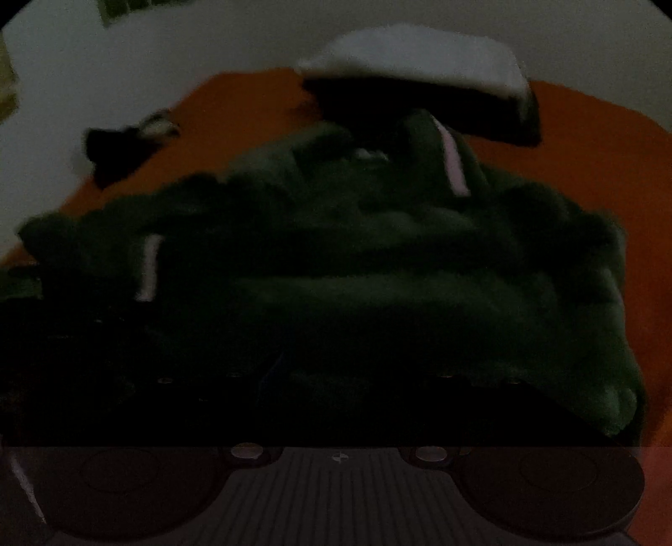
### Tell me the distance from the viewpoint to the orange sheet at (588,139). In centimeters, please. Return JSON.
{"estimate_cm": 32.0}

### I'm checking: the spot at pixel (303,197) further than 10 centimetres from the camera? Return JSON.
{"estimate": true}

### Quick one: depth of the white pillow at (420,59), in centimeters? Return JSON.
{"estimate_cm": 30.8}

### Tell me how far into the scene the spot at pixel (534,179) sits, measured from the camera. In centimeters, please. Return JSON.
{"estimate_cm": 26.5}

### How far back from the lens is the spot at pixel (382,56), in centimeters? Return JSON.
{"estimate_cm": 32.4}

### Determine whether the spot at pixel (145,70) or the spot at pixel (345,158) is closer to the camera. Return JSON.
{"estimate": "spot at pixel (345,158)"}

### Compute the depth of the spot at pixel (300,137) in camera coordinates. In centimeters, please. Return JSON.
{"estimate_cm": 33.3}

